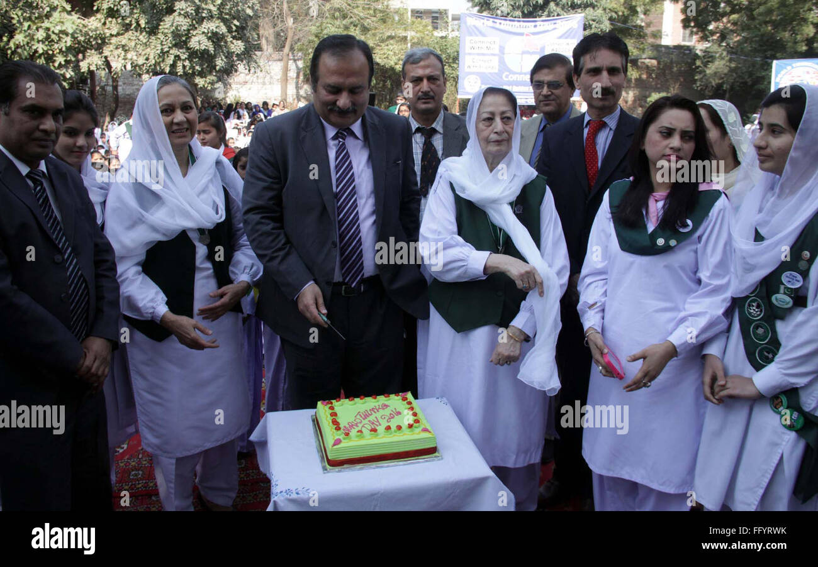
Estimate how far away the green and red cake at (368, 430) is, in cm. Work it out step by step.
Endpoints: (317, 437), (430, 425)
Real size ≈ 36.5 cm
Size in pixels = √((430 − 317)² + (437 − 425)²) = 114 px
Focal length ≈ 610 px
Depth = focal length × real size / size in pixels = 610 × 36.5 / 114 = 195.3 cm
